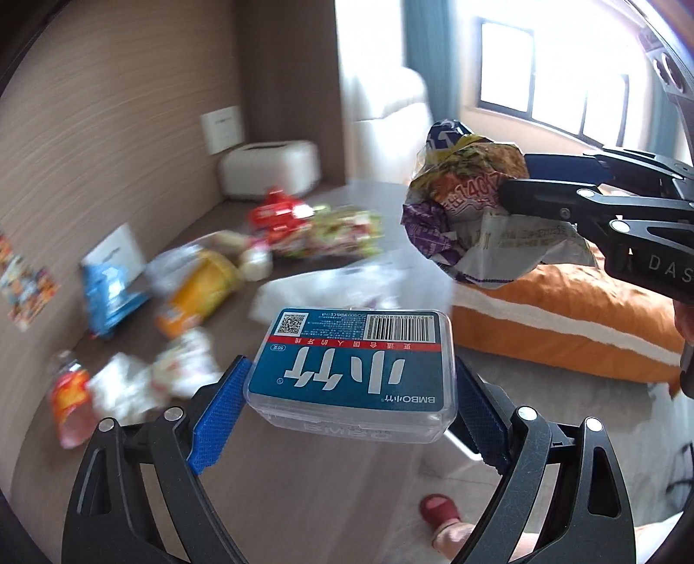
The nearer to the camera, of point (331, 411) and point (290, 137), is point (331, 411).
The nearer to the camera, of point (387, 67) and point (247, 473), is point (247, 473).
The nearer to the camera, of point (501, 432) and point (425, 124), is point (501, 432).
From where the picture was taken, point (260, 475) is about 6.7 inches away.
